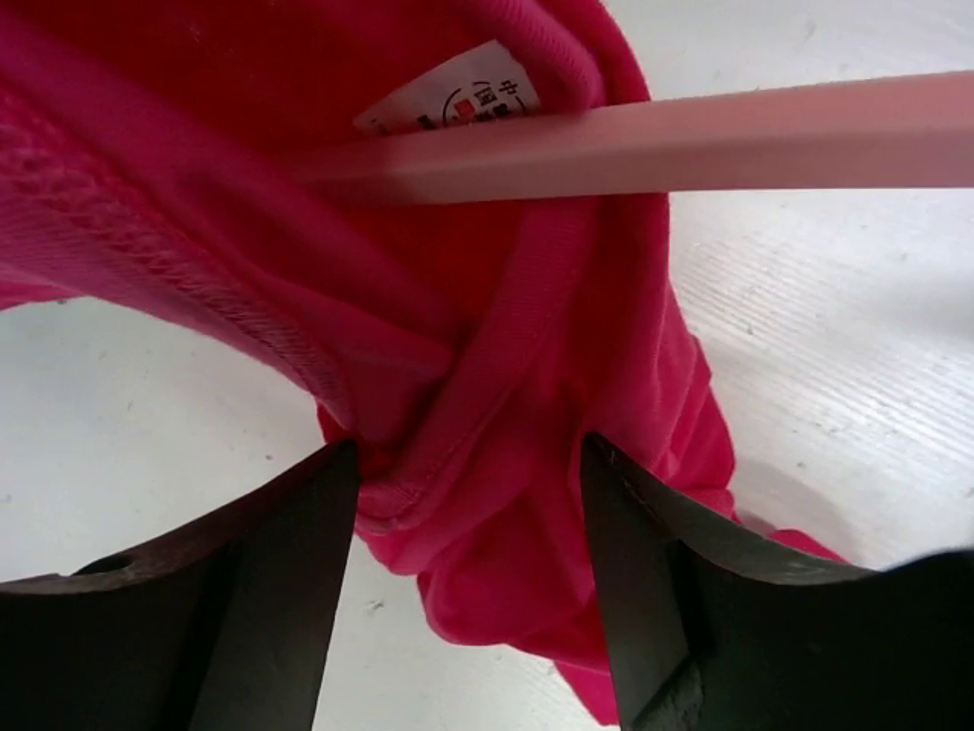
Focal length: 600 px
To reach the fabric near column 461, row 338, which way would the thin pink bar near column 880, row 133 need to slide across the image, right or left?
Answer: left
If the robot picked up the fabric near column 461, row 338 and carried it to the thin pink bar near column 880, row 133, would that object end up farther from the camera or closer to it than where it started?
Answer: closer
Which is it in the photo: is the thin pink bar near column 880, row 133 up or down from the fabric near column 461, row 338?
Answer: up
